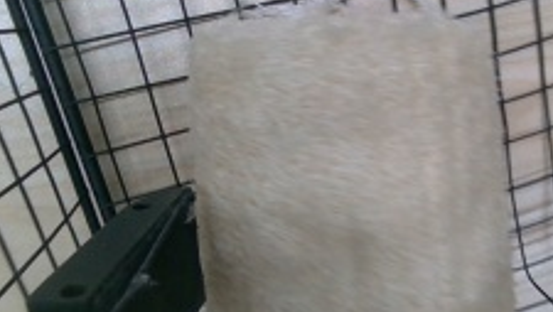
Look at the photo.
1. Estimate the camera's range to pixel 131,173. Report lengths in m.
about 0.142 metres
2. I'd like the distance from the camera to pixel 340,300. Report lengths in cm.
about 7.5 centimetres
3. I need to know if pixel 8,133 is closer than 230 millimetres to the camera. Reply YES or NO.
YES
